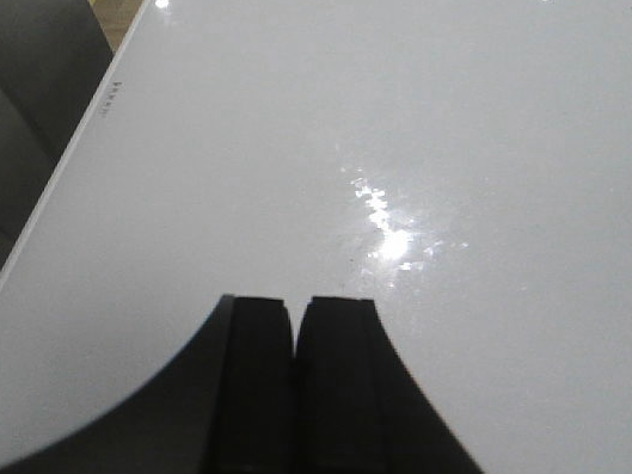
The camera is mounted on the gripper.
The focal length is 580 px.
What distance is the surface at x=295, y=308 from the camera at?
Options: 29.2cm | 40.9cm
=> 40.9cm
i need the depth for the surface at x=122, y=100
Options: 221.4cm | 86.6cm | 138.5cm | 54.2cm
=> 54.2cm
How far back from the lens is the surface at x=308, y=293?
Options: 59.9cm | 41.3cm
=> 41.3cm
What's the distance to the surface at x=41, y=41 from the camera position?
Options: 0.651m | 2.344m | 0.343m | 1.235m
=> 0.651m
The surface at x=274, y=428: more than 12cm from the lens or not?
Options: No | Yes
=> No
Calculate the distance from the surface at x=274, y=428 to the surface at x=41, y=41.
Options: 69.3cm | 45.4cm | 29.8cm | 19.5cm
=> 69.3cm
